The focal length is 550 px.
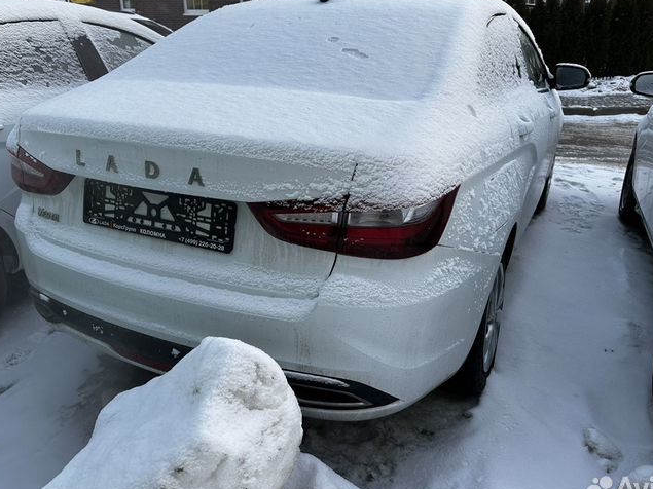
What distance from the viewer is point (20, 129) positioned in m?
2.01

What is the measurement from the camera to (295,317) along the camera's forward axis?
1.58m

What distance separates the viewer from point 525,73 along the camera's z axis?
10.2 ft

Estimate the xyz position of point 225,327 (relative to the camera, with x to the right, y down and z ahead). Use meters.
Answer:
(-0.31, 0.25, 1.68)

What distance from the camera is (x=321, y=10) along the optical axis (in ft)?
8.27

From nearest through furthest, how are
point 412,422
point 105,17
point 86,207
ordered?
point 86,207, point 412,422, point 105,17

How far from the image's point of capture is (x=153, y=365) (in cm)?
189

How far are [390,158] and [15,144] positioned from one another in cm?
145

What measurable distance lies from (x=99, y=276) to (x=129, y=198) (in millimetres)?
289

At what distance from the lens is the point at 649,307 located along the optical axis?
3.21 m

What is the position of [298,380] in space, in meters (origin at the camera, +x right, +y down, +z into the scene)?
(-0.08, 0.42, 1.67)

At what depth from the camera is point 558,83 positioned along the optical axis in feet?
12.8

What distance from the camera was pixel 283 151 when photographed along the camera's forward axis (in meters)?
1.53

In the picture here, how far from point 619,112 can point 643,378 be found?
1048 cm

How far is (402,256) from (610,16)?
15.9m

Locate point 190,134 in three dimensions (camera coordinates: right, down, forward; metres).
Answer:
(-0.41, -0.33, 1.63)

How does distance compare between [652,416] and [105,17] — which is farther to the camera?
[105,17]

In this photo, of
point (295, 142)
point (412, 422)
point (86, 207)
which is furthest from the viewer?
point (412, 422)

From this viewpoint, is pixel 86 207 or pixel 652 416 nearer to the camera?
pixel 86 207

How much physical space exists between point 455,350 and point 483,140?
2.39 feet

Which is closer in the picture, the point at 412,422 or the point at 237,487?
the point at 237,487

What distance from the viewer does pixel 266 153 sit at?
1540 millimetres

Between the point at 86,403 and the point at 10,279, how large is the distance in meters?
1.24
